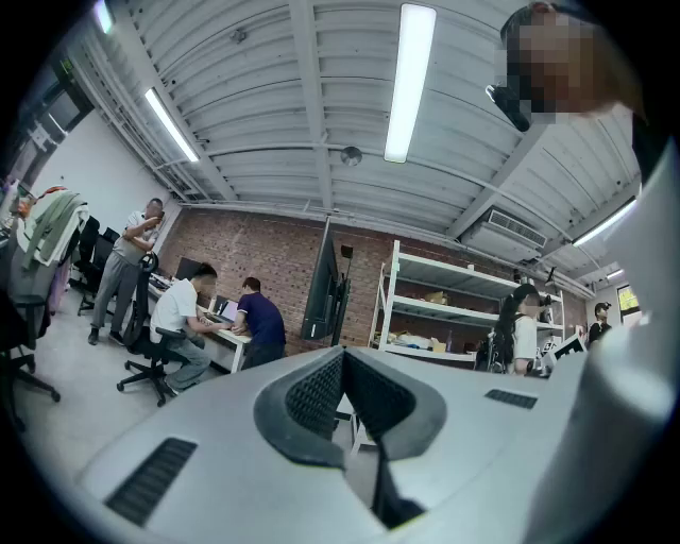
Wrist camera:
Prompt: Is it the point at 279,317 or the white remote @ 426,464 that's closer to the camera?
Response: No white remote in view.

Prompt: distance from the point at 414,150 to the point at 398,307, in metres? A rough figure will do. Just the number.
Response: 1.8

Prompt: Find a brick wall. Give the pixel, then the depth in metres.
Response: 245,249, 2.4m

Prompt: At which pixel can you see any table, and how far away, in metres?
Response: 217,341, 1.8m

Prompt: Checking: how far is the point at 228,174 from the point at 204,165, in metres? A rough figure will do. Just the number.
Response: 0.5

